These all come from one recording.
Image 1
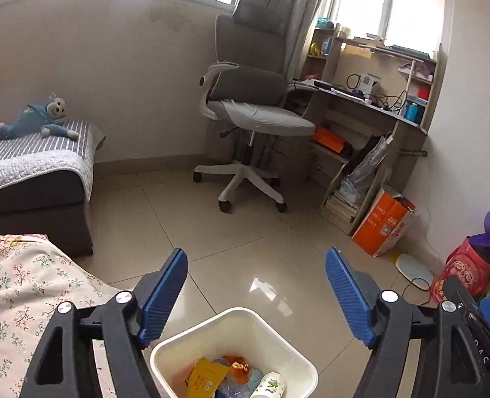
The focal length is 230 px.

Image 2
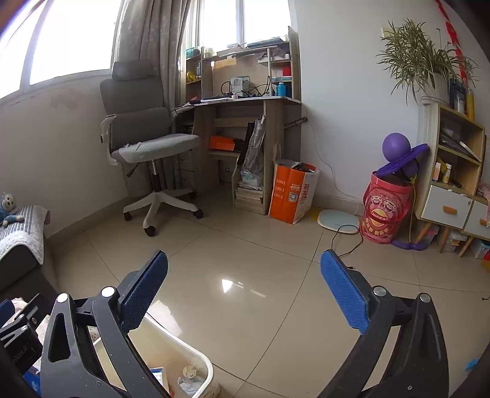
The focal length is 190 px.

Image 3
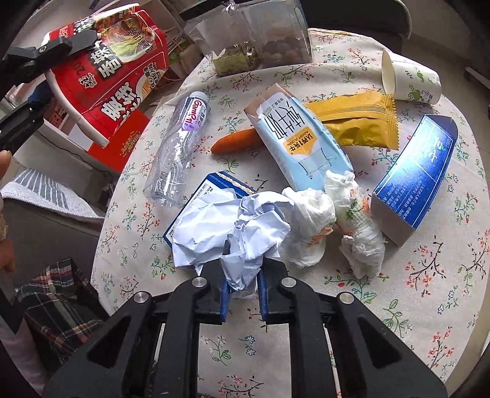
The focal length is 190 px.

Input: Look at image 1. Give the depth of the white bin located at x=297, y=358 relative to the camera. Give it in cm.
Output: About 31.7 cm.
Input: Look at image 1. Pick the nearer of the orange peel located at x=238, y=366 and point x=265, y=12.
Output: Should be the orange peel located at x=238, y=366.
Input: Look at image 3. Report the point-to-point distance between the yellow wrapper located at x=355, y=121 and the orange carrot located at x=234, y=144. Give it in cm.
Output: About 13.5 cm apart.
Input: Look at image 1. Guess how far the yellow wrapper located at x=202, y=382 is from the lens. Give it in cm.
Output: 36.2 cm or so.
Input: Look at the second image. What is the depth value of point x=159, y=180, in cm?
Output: I'd say 114.4 cm.
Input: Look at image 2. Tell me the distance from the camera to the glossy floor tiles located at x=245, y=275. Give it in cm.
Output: I'd estimate 74.2 cm.
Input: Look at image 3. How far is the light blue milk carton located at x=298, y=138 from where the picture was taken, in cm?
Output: Depth: 15.0 cm.
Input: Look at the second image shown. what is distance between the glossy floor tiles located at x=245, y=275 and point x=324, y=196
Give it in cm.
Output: About 79.0 cm, straight-line.
